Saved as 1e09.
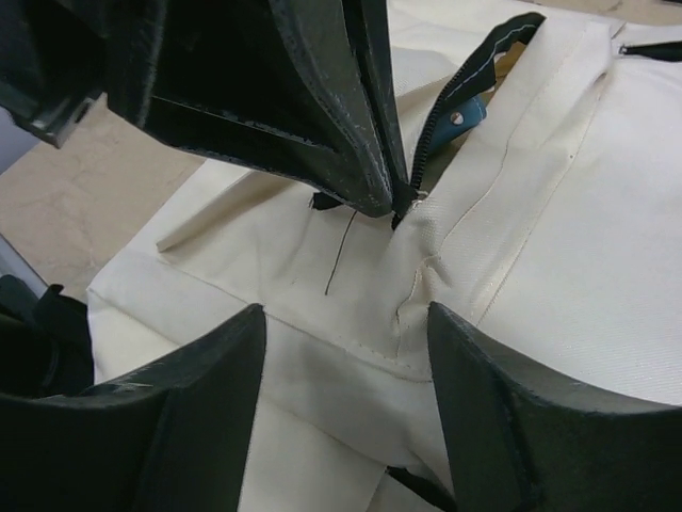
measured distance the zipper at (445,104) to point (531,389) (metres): 0.130
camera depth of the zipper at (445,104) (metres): 0.170
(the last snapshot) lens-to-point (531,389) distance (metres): 0.073
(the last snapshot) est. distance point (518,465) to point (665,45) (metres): 0.275
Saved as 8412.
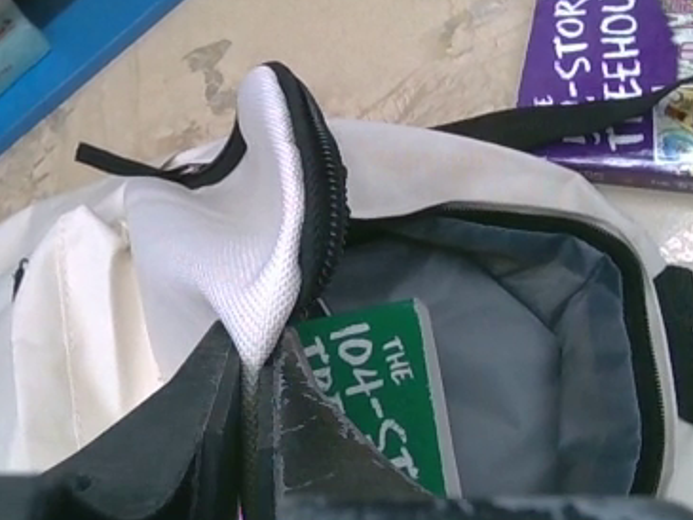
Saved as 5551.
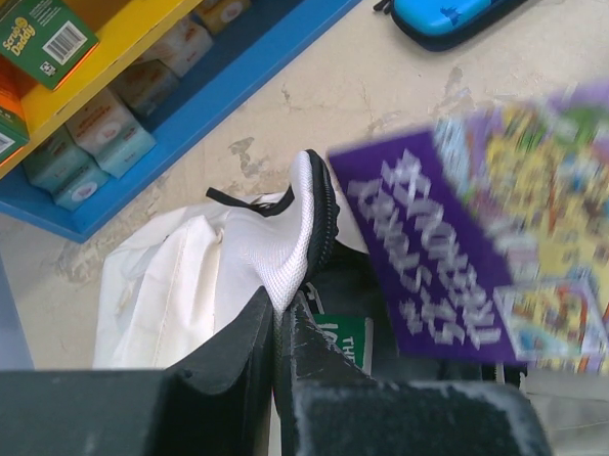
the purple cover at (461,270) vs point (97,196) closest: purple cover at (461,270)
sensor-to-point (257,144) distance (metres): 0.465
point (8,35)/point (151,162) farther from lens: point (151,162)
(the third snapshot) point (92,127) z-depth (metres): 0.467
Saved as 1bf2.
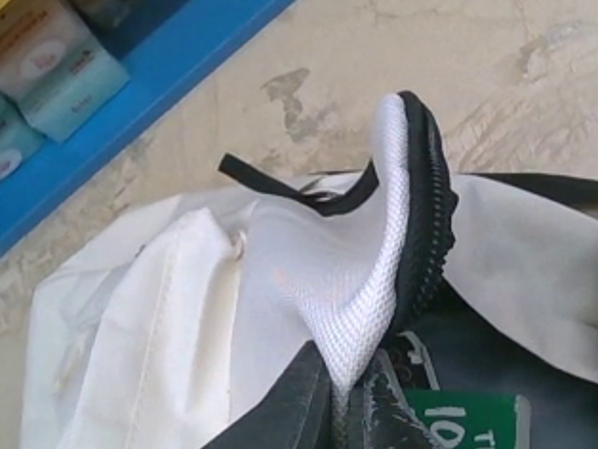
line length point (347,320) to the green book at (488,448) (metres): 0.180
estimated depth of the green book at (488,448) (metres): 0.285
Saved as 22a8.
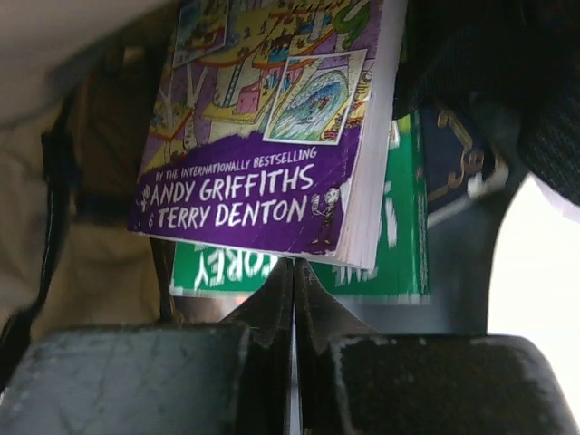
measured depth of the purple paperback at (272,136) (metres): 0.148
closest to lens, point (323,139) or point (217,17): point (323,139)
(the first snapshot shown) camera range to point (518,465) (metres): 0.070
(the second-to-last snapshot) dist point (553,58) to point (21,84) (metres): 0.342
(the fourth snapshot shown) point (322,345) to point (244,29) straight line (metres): 0.404
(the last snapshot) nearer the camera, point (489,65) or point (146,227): point (489,65)
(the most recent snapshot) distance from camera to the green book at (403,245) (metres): 0.139
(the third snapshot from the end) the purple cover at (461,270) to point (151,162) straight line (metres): 0.418
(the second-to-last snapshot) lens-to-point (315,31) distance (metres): 0.489
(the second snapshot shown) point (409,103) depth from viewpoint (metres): 0.408
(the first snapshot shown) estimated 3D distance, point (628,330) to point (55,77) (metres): 0.206
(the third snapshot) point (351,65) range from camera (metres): 0.460
